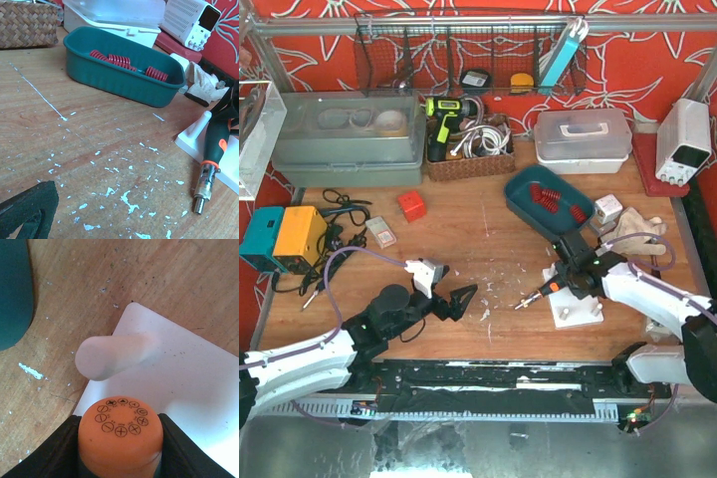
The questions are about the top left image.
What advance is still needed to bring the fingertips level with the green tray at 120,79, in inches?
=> About 11.1 inches.
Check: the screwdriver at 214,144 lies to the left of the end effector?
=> Nope.
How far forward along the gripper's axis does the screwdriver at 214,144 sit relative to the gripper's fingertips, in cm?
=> About 18.0 centimetres.
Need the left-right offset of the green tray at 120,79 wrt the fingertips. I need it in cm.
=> 5.5 centimetres to the left.
